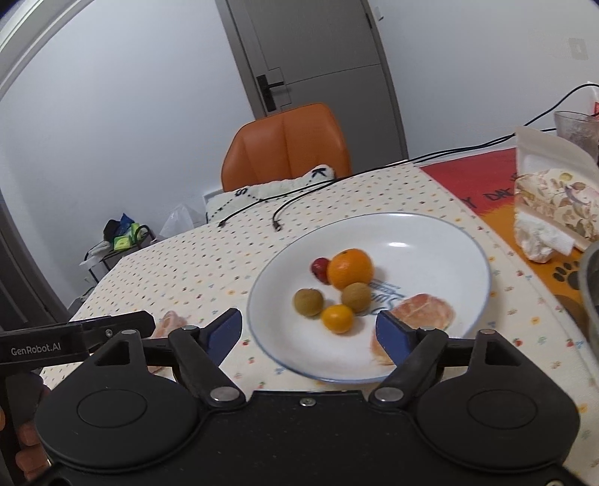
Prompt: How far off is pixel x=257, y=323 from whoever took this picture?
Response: about 8.6 in

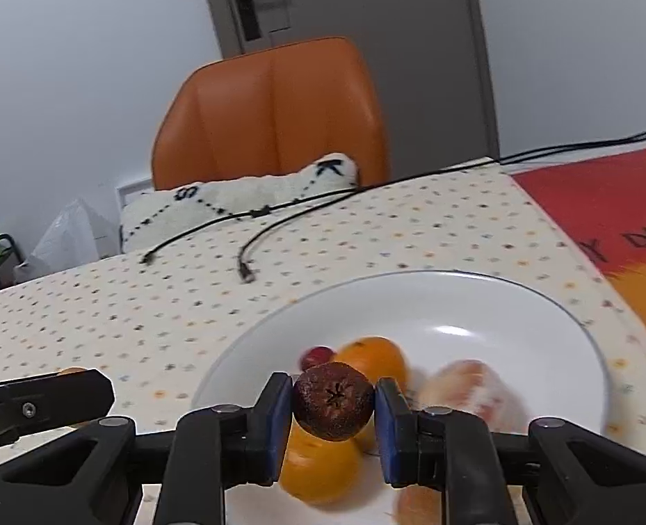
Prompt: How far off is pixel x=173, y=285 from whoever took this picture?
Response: about 19.0 in

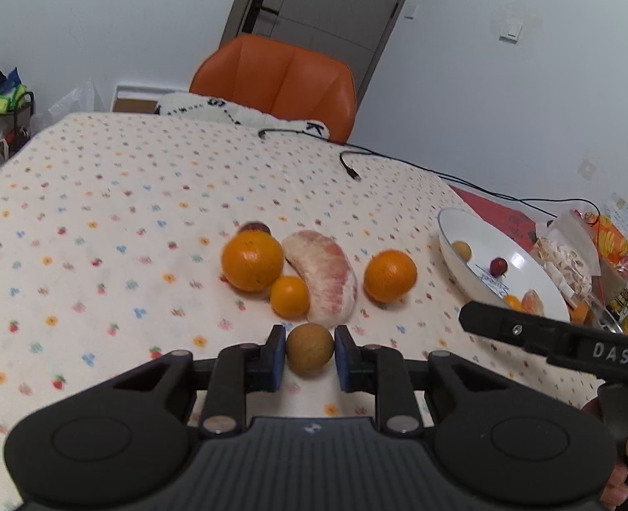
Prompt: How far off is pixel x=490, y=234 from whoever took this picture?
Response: about 15.0 in

